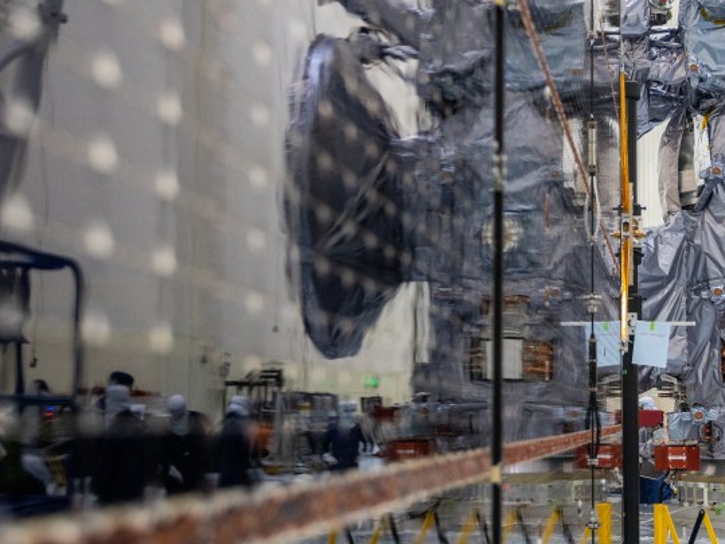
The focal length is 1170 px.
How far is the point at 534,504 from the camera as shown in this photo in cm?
377

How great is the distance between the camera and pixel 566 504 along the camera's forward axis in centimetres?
455

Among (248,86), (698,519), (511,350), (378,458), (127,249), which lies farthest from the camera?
(698,519)

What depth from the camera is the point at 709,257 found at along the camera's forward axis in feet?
28.5

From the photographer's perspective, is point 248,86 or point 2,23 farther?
point 248,86

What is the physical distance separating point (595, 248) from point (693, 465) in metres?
3.04

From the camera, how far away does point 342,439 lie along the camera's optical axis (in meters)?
1.43

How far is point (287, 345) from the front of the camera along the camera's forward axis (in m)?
1.24

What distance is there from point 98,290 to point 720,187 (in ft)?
27.4

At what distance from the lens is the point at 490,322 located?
248cm

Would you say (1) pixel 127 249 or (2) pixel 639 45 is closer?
(1) pixel 127 249

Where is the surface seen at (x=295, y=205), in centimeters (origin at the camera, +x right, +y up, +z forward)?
(-7, 7, 126)

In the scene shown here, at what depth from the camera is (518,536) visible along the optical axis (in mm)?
3201

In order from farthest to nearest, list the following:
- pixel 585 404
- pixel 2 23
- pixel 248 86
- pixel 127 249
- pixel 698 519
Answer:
pixel 698 519 > pixel 585 404 > pixel 248 86 > pixel 127 249 > pixel 2 23

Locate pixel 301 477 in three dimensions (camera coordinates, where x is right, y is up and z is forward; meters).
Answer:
(-0.06, -0.21, 1.23)

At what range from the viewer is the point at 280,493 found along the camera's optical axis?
1146mm

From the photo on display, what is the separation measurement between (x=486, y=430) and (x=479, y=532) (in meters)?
0.25

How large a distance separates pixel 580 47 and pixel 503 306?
2411 millimetres

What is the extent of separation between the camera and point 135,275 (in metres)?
0.88

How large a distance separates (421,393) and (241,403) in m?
0.93

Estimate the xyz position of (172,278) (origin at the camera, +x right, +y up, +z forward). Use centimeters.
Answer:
(-15, 0, 94)

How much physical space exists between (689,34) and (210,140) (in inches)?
329

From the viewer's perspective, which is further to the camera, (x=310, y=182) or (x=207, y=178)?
(x=310, y=182)
